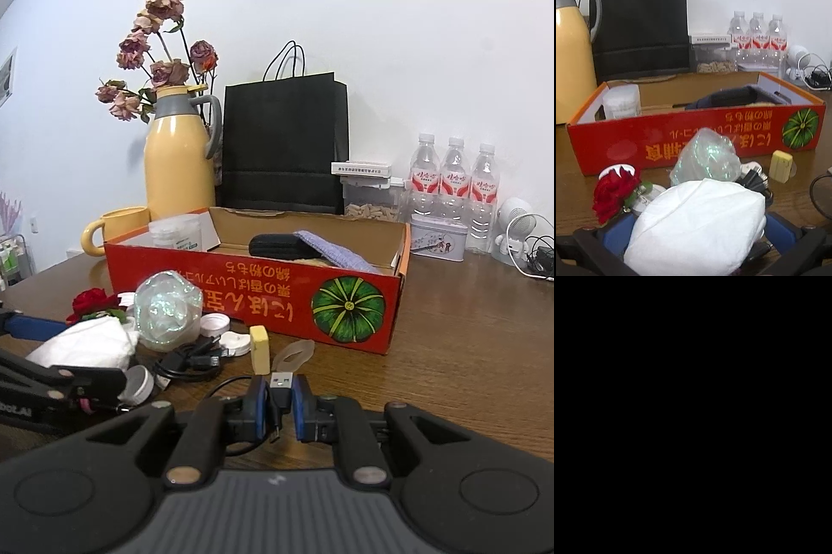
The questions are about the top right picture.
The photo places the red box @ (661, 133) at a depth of 24.9 cm.
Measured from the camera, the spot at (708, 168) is 18.8 cm away.
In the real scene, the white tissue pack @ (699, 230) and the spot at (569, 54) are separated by 43.3 cm, point to point.
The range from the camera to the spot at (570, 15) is 37.5 cm.
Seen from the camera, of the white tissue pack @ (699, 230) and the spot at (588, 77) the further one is the spot at (588, 77).
